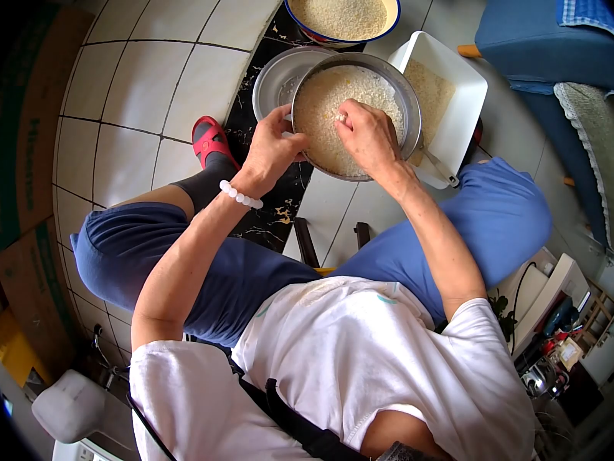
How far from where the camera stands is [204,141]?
1.708 ft

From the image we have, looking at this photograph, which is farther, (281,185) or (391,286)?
(281,185)

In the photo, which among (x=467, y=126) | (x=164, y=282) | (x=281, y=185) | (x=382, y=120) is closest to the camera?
(x=164, y=282)

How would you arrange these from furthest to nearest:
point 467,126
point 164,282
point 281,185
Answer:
point 281,185 > point 467,126 > point 164,282

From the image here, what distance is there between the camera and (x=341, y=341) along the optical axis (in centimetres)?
25.9

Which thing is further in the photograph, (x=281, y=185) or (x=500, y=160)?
(x=281, y=185)

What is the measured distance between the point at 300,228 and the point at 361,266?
25.8cm

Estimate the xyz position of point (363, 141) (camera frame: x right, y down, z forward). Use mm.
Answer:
(68, -109, 267)

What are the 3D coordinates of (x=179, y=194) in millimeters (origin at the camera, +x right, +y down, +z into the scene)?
(-228, -63, 371)

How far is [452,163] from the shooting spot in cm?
46.4

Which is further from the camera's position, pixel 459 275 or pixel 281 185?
pixel 281 185

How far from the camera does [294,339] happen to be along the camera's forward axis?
0.276 meters

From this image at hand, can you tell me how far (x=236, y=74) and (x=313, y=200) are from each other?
16.84 inches

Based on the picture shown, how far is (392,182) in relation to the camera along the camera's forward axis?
272mm

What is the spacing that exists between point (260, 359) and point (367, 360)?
14.1 cm

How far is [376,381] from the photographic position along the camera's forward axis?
0.672ft

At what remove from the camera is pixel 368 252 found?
0.432 meters

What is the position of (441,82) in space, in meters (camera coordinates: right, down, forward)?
(0.362, -0.412, 0.474)

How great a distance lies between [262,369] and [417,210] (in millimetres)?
286

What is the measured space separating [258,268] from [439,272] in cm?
28.5

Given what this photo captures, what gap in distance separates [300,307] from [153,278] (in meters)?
0.197

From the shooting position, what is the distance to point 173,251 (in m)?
0.234

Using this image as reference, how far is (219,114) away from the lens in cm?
56.4
